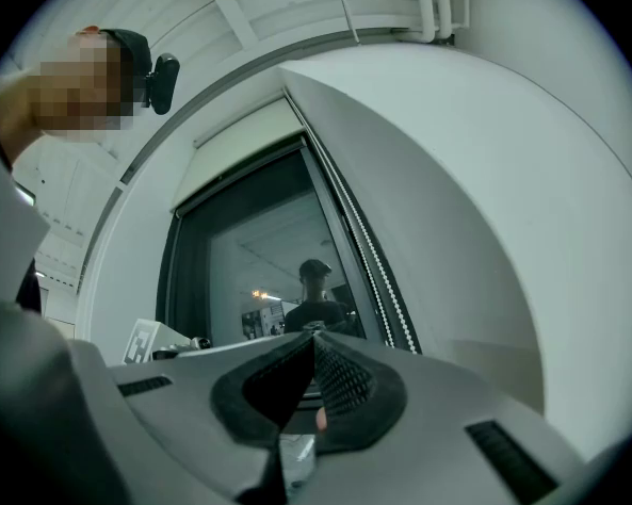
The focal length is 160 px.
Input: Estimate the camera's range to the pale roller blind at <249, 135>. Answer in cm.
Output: 64.7
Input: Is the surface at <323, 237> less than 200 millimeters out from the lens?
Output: No
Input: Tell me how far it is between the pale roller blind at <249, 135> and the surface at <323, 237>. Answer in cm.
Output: 67.4
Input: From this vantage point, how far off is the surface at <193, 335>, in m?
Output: 0.421
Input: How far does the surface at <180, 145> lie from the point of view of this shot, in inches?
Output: 29.1
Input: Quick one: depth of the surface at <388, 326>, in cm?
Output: 25.6
